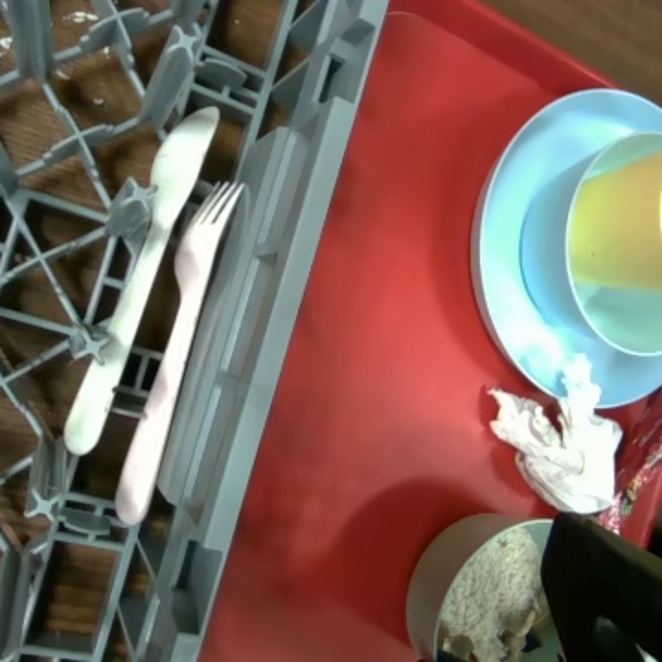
After a vertical flip of this frame, where would the blue plate at (x=510, y=228) appear: left or right? right
If the white spoon at (x=144, y=276) is the target, is a rightward correction in the camera view the wrong move? yes
